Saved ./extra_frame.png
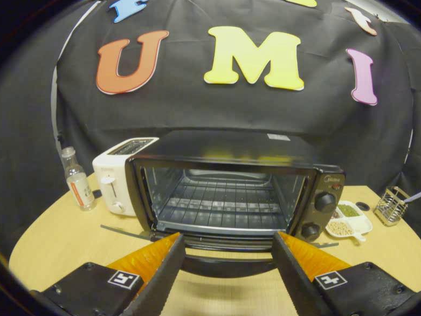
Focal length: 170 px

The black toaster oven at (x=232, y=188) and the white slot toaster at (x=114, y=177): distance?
~291 mm
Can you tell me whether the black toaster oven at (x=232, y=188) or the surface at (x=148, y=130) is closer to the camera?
The black toaster oven at (x=232, y=188)
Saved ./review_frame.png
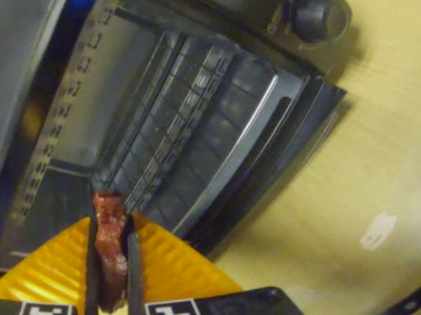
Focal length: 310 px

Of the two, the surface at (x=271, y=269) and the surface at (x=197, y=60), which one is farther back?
The surface at (x=197, y=60)
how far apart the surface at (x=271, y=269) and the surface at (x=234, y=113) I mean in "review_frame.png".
~152 mm
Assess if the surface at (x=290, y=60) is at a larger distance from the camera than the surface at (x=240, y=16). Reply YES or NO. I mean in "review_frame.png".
YES
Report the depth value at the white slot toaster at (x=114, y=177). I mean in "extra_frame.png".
~340 mm
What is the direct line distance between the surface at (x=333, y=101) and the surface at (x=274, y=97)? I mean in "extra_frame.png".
~244 mm
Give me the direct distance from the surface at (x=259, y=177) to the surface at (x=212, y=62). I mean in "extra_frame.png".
~483 mm
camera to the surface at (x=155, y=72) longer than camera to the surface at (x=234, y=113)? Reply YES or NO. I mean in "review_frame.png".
YES
